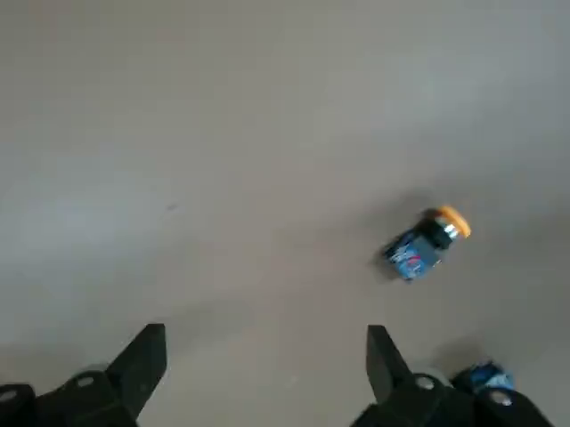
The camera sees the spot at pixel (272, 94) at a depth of 33 centimeters.
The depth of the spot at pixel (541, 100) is 34 centimeters.
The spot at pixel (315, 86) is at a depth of 33 centimeters.
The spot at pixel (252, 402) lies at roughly 37 centimeters from the camera.
